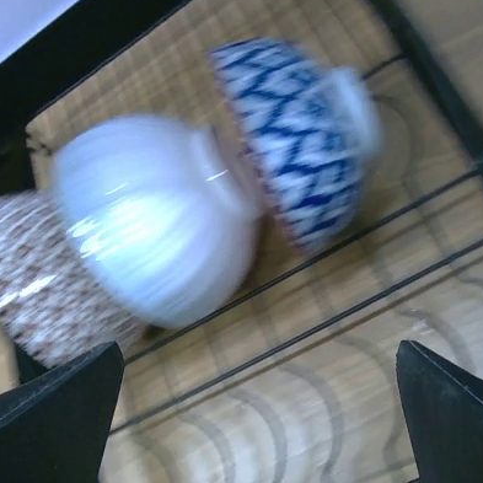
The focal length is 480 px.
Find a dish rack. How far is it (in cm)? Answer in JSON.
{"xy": [261, 462], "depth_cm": 28.5}
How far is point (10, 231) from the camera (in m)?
0.239
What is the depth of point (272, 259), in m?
0.310
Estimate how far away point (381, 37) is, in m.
0.315
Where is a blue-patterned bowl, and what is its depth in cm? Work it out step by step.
Location: (306, 118)
Endpoints: (273, 40), (349, 221)
Size in pixels = √((349 - 273)² + (221 - 40)²) = 196 px
Actual size ≈ 8.9 cm
Depth = focal length · actual size / size in pixels = 480 · 8.9 / 196 = 21.8 cm
